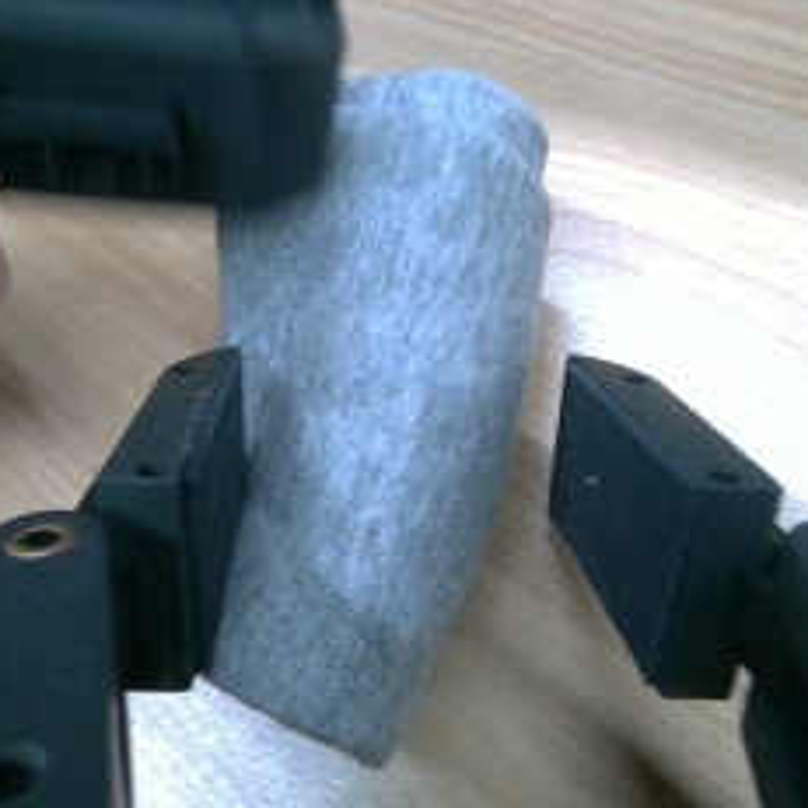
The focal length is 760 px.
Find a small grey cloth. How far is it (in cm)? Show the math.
Position in the image: (379, 271)
Opposite edges: (376, 764), (386, 78)
Size in pixels = √((386 − 376)² + (764 − 78)²) = 686 px
Actual size ≈ 8.2 cm
Depth = focal length × actual size / size in pixels = 760 × 8.2 / 686 = 9.1 cm
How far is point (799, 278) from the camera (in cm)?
11.3
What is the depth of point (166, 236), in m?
0.162
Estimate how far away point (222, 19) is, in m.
0.080
